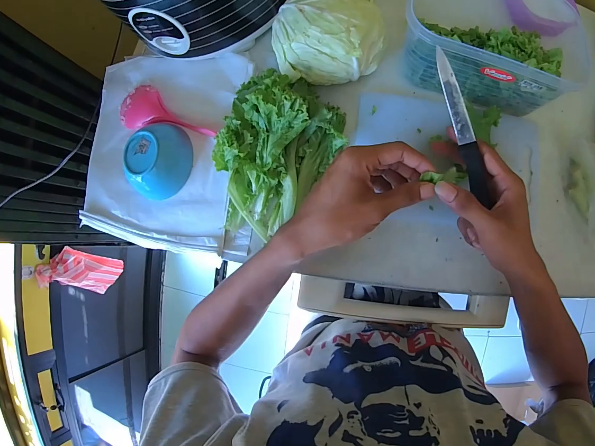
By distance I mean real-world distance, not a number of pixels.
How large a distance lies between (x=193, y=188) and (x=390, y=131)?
253mm

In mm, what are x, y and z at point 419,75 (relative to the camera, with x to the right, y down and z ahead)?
(142, -174, 338)

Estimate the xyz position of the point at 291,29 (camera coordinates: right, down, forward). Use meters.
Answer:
(-0.012, -0.210, 0.312)

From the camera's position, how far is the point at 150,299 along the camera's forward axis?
4.577ft

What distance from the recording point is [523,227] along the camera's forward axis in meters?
0.24

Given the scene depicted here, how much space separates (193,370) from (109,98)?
1.293 ft

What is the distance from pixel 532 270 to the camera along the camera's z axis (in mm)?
241

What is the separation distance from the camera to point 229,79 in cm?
38.3

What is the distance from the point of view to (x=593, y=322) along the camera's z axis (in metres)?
1.20

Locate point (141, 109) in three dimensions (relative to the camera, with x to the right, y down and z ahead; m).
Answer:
(-0.222, -0.149, 0.396)

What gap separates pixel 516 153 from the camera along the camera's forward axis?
1.081ft

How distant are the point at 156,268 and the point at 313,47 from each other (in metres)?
1.32

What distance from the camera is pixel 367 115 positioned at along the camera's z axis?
1.181 feet

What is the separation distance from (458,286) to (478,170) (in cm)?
15.3

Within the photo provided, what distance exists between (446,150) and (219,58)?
0.31 m

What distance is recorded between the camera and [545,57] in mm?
267

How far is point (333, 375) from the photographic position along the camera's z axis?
277 millimetres

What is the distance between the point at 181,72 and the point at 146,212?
197 mm
